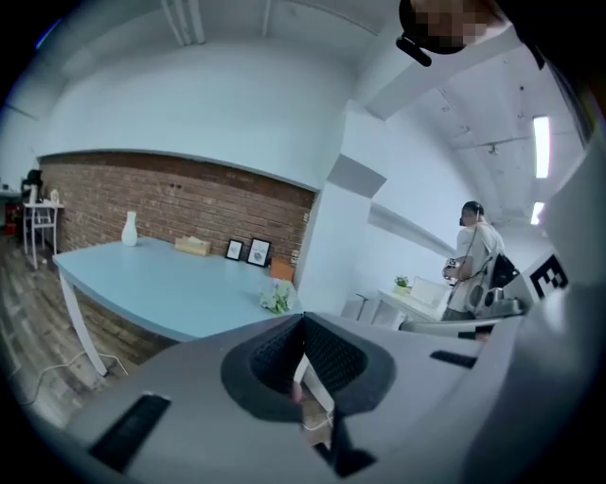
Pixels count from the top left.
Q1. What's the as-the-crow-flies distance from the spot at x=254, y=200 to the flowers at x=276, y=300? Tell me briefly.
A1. Close to 80.5 cm.

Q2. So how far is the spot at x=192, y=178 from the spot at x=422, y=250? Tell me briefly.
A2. Close to 262.6 cm.

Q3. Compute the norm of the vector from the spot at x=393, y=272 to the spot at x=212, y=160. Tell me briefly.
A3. Looks like 203.3 cm.

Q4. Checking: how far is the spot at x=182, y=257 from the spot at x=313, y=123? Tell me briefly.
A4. About 135.1 cm, straight-line.

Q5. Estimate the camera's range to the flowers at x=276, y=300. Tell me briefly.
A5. Roughly 51.1 cm from the viewpoint.

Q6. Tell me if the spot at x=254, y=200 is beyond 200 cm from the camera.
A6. nope

